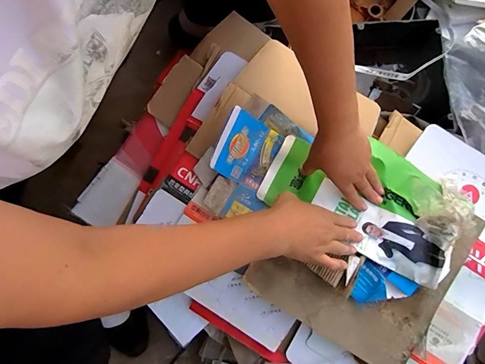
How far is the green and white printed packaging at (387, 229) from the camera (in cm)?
53.8
